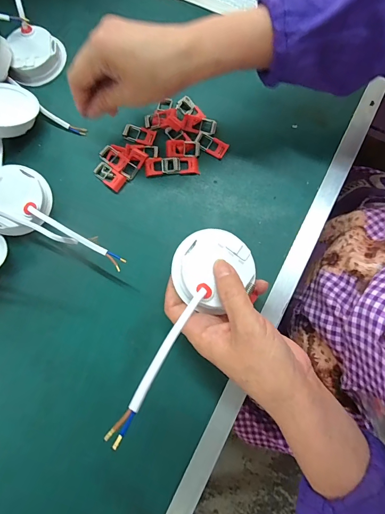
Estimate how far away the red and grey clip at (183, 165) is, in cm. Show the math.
Edges: (162, 166), (198, 165)
True span ≈ 3.9 cm
Span in pixels = √((198 − 162)² + (166 − 165)²) = 36 px
Focal length ≈ 330 px
Distance = focal length × true span ÷ span in pixels = 330 × 3.9 ÷ 36 = 35.8 cm
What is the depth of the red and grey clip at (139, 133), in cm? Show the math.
Edges: (122, 132), (155, 138)
True span ≈ 3.8 cm
Span in pixels = √((155 − 122)² + (138 − 132)²) = 34 px
Distance = focal length × true span ÷ span in pixels = 330 × 3.8 ÷ 34 = 36.9 cm
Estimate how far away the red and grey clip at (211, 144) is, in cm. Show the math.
Edges: (196, 136), (226, 153)
True span ≈ 3.8 cm
Span in pixels = √((226 − 196)² + (153 − 136)²) = 34 px
Distance = focal length × true span ÷ span in pixels = 330 × 3.8 ÷ 34 = 36.9 cm
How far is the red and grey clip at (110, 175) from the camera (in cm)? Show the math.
Edges: (96, 166), (123, 187)
True span ≈ 3.7 cm
Span in pixels = √((123 − 96)² + (187 − 166)²) = 34 px
Distance = focal length × true span ÷ span in pixels = 330 × 3.7 ÷ 34 = 35.9 cm
